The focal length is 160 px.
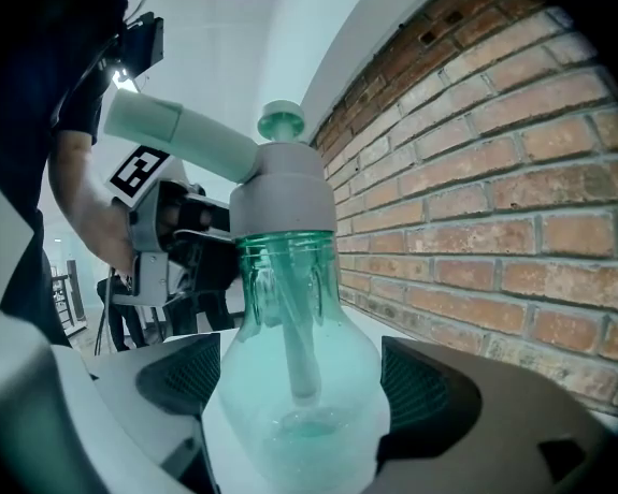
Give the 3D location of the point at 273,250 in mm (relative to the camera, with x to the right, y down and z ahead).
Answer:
(-15, 2, 67)

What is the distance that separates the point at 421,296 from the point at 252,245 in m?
0.353

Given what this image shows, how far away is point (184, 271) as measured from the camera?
129 mm

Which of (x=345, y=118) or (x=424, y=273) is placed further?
(x=345, y=118)

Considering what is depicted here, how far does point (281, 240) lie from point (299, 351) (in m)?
0.048

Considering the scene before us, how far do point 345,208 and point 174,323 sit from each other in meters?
1.135

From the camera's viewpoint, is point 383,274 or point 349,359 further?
point 383,274

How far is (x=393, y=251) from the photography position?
0.359 m

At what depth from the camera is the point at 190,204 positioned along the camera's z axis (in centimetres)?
11.5

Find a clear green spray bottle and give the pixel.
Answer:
(296, 402)

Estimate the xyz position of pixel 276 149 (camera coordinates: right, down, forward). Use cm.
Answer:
(-1.4, -4.5, 6.8)

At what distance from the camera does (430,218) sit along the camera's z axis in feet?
0.887

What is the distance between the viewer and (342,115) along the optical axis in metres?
0.475

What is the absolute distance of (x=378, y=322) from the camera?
397 mm

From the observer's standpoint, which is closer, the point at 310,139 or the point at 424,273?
the point at 424,273

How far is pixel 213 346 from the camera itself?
6.5cm

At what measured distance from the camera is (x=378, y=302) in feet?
1.333

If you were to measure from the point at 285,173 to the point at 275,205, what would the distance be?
0.050 ft
